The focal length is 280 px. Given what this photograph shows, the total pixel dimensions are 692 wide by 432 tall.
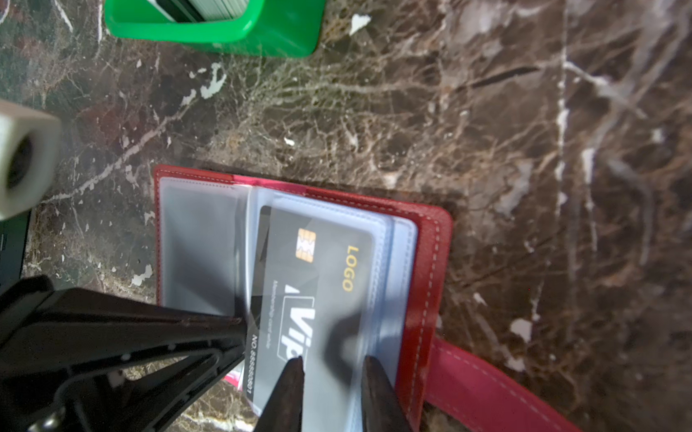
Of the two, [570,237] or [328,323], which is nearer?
[570,237]

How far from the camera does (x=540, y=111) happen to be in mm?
81

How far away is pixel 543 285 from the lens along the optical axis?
0.083m

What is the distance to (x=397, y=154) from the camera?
0.330ft

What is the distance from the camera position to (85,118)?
0.218 meters

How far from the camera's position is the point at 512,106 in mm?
84

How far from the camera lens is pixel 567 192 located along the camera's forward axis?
0.261 feet

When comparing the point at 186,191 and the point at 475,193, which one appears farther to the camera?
the point at 186,191

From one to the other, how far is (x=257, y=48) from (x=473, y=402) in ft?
0.472

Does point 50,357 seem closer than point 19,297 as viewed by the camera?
Yes

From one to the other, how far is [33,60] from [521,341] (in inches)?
18.01

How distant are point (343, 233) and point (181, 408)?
0.103 m

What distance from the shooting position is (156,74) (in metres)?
0.167

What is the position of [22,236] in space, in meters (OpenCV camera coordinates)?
(-0.380, 0.021, 0.303)

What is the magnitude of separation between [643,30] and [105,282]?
0.320 meters

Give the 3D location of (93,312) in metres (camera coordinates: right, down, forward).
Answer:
(-0.101, 0.036, 0.105)

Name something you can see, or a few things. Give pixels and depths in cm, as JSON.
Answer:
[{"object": "green tray", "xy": [279, 29], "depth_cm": 9.2}, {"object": "red card holder", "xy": [430, 273], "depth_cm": 9.3}, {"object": "dark VIP credit card", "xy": [313, 273], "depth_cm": 10.5}]

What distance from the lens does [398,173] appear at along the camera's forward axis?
101 mm
